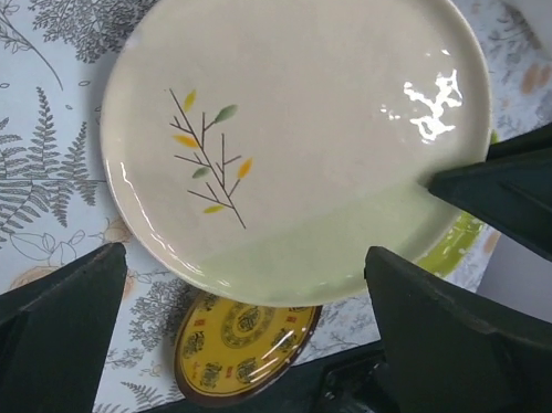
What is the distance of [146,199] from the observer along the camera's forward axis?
244 millimetres

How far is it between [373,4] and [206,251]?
16.6 centimetres

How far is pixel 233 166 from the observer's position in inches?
9.75

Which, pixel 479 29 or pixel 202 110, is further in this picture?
pixel 479 29

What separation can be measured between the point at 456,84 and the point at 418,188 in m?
0.062

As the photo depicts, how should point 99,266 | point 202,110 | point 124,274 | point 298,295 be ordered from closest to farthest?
point 99,266 < point 124,274 < point 202,110 < point 298,295

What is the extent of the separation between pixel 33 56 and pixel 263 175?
0.436ft

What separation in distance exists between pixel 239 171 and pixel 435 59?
12.4 centimetres

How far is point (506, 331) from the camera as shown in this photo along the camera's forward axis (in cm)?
7.8

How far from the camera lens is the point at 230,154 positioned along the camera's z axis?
244 millimetres

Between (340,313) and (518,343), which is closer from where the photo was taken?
(518,343)

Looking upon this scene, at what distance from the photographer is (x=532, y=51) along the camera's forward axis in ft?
1.701

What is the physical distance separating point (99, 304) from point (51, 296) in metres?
0.030

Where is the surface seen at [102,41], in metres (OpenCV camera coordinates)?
(-0.090, -0.085, 0.217)

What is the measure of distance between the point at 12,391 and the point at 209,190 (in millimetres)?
180

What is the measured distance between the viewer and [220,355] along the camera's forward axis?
35.9cm

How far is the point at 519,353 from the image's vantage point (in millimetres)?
68

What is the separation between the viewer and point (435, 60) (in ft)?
0.786

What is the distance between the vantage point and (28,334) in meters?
0.082

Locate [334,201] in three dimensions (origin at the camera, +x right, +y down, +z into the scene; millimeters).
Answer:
(35, -3, 267)

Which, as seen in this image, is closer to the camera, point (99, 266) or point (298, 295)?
point (99, 266)

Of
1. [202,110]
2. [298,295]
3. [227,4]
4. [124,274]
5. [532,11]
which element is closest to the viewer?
[124,274]

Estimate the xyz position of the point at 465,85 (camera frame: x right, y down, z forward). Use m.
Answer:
(0.104, -0.067, 0.245)
